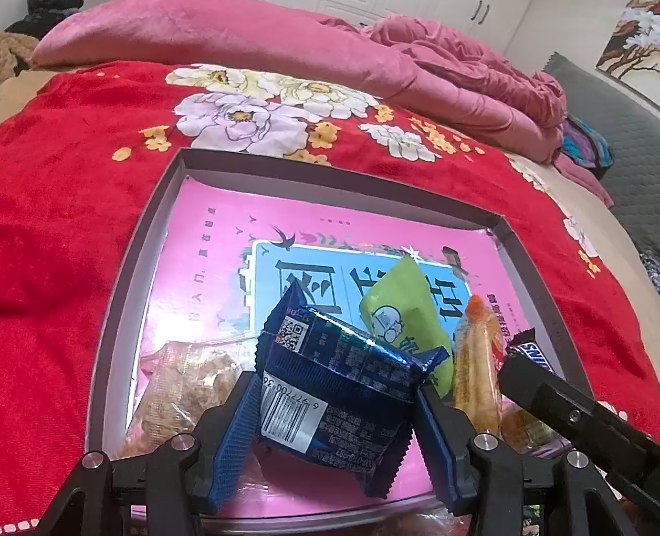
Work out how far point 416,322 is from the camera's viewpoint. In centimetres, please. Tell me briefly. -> Point 416,322 sits 15.5cm from the camera.
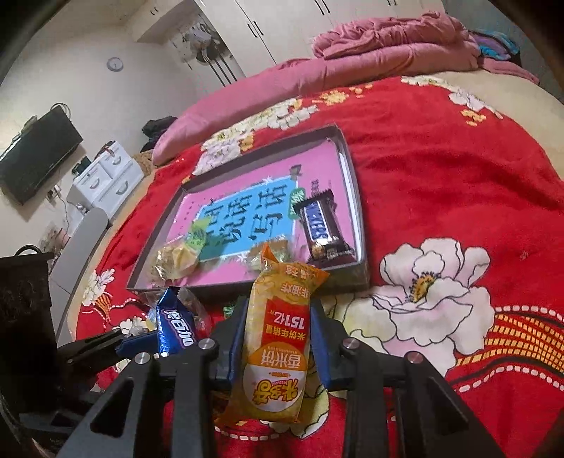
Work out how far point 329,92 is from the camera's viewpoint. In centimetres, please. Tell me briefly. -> Point 329,92 sits 41.9cm from the camera.
